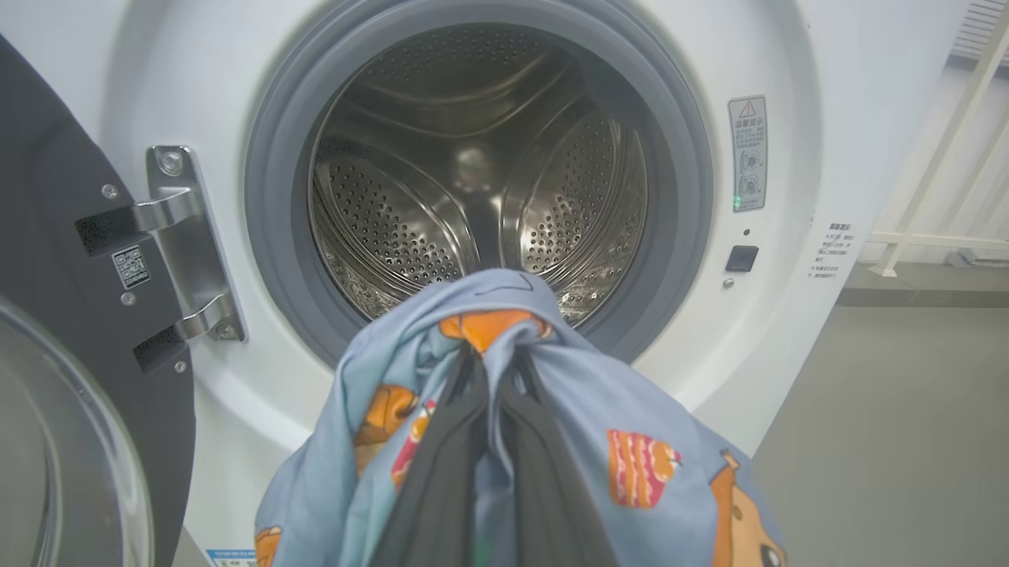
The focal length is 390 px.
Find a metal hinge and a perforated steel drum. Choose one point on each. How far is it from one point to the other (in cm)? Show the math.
Metal hinge: pixel (173, 217), depth ≈ 22.2 cm
Perforated steel drum: pixel (478, 172), depth ≈ 57.1 cm
Difference in the image plane ≈ 19.5 cm
Depth difference = 57.1 − 22.2 = 34.9 cm
Total distance = √(difference in the image plane² + depth difference²) = √(19.5² + 34.9²) = 40.0 cm
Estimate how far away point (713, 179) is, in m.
0.279
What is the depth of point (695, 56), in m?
0.236
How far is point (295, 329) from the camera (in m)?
0.290
